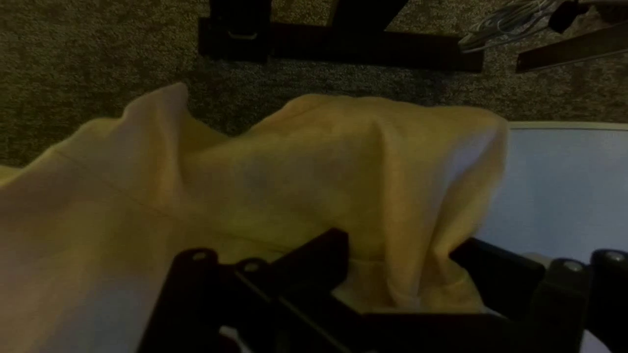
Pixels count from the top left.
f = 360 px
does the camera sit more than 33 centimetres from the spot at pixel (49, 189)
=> no
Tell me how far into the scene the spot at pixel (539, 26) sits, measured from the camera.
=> 50.3 centimetres, roughly.
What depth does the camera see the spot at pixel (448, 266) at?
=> Somewhere near 14.0 centimetres.
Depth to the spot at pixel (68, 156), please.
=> About 13.9 centimetres.
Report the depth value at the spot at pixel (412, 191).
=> About 13.5 centimetres.
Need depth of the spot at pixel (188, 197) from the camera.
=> Depth: 14.4 centimetres.
